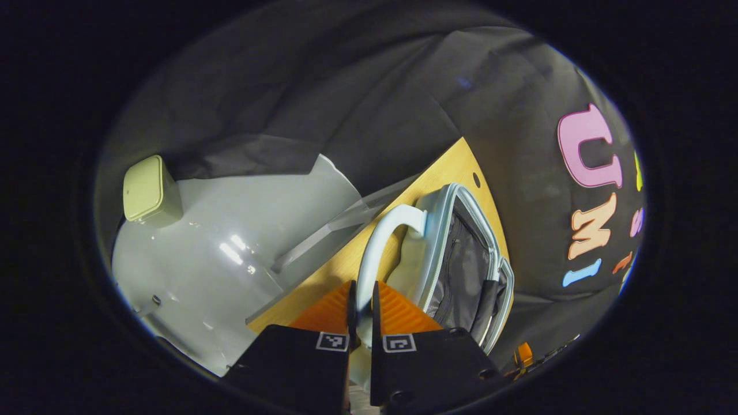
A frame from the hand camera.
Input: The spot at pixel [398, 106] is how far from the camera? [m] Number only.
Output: 0.558
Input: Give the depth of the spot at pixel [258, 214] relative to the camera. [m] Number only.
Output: 0.653
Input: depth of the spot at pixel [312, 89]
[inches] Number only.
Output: 14.8
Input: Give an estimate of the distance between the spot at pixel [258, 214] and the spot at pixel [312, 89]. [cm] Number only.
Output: 55.9
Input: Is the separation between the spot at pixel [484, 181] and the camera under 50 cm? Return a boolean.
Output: False
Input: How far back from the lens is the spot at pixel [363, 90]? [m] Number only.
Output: 0.465
